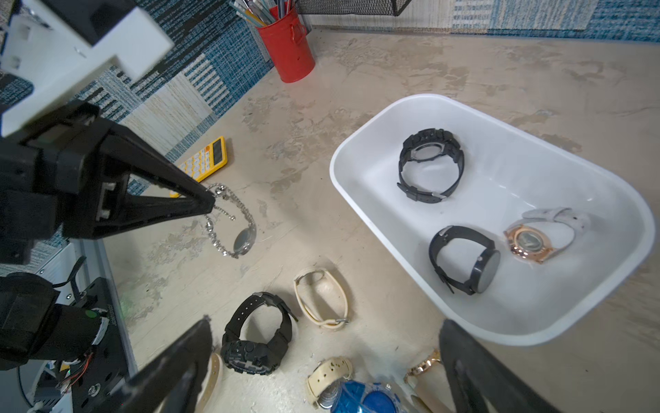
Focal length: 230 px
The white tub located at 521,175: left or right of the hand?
right
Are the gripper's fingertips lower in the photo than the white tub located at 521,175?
yes
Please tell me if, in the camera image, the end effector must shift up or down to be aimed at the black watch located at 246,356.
down
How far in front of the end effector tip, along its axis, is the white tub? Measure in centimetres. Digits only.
16.5
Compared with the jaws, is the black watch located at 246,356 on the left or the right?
left
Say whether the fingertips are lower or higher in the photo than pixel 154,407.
higher
